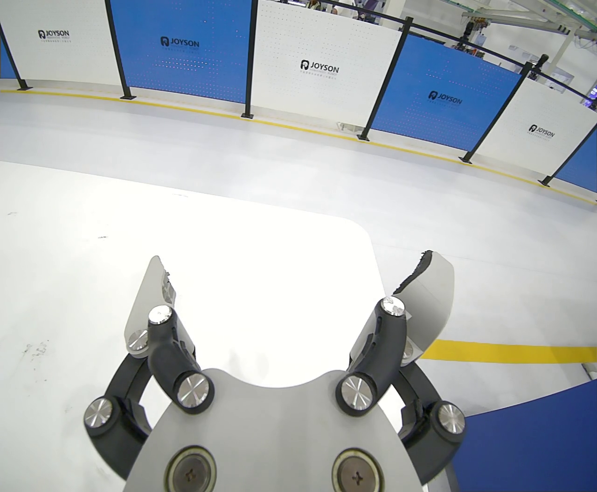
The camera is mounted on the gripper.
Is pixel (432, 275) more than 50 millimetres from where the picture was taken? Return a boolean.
True
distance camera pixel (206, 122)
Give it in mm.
2357 millimetres.
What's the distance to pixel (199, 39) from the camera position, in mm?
2100 millimetres.
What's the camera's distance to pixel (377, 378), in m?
0.063 metres.
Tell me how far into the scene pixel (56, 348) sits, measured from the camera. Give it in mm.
222 millimetres.
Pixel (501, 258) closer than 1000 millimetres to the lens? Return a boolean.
False
